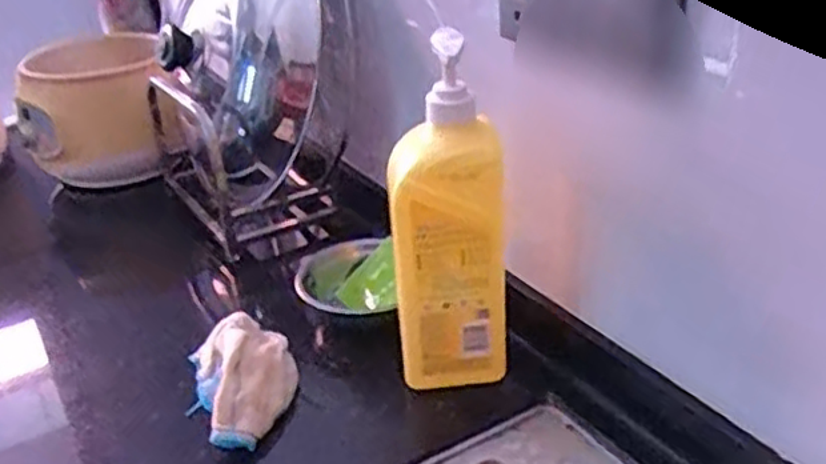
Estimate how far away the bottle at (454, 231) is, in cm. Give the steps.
Edge pixels: (443, 27), (450, 388)
Actual size ≈ 27.5 cm
Size in pixels = √((450 - 443)² + (388 - 27)²) = 361 px
Focal length ≈ 840 px
Depth = focal length × actual size / size in pixels = 840 × 27.5 / 361 = 64.0 cm
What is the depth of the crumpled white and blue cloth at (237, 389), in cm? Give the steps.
Edge pixels: (243, 311), (244, 449)
Actual size ≈ 11.3 cm
Size in pixels = √((244 - 243)² + (449 - 311)²) = 138 px
Depth = focal length × actual size / size in pixels = 840 × 11.3 / 138 = 68.8 cm
